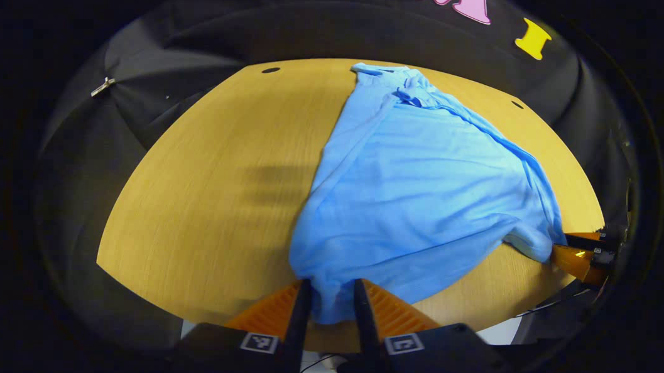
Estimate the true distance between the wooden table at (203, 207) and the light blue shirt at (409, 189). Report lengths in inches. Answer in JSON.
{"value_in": 8.2}
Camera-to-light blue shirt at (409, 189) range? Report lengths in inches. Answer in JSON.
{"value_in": 7.2}
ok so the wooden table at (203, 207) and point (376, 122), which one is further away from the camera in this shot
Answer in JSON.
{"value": "point (376, 122)"}
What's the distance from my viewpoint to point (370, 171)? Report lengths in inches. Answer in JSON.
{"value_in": 7.8}
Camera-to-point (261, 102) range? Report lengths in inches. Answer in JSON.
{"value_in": 12.7}
